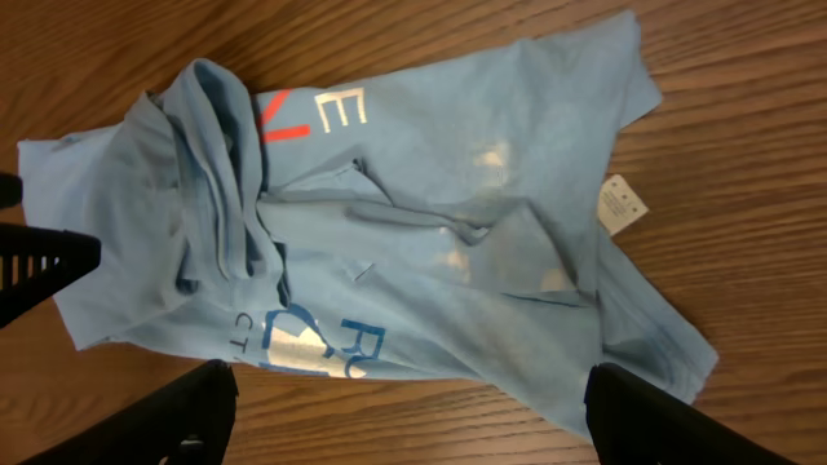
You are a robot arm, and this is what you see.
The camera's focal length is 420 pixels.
Query: Pulling the small white tag at pixel <622, 207> toward the side edge of the photo it's closest to: right or left?
Result: Right.
Query: After a vertical flip (top swapped with bottom), which half of the image would the small white tag at pixel <622, 207> be in, right or left?
Result: Right.
